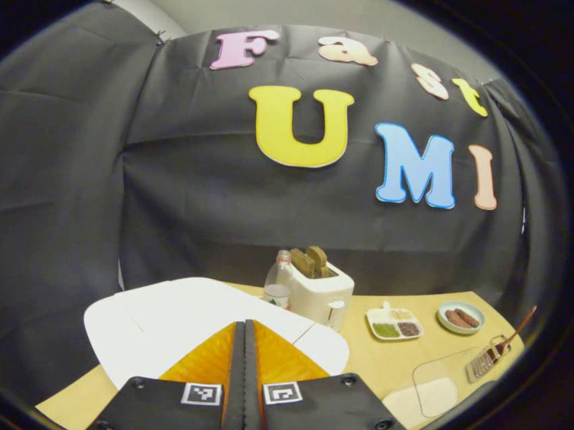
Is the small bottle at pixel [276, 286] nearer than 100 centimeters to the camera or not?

Yes

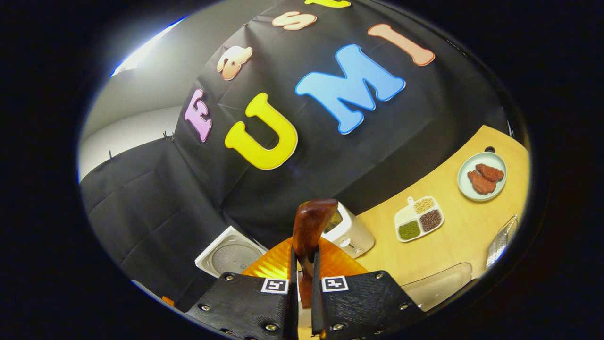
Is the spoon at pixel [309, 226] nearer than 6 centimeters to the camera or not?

No

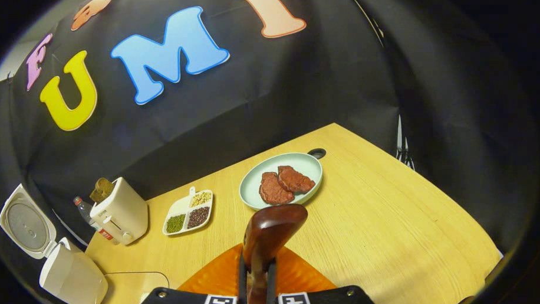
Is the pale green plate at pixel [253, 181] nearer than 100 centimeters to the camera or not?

Yes

